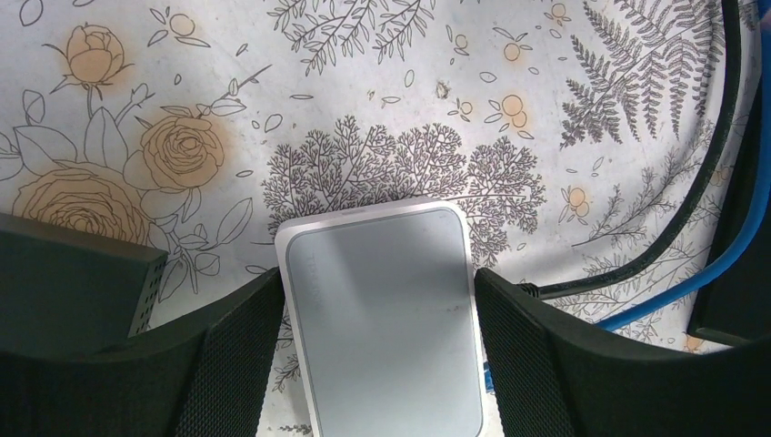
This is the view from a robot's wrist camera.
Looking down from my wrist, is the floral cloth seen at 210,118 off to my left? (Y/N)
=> Y
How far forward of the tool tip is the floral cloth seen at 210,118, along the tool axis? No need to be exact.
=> That'd be 0.04 m.
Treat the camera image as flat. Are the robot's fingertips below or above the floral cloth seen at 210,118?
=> In the camera image, the robot's fingertips are below the floral cloth seen at 210,118.
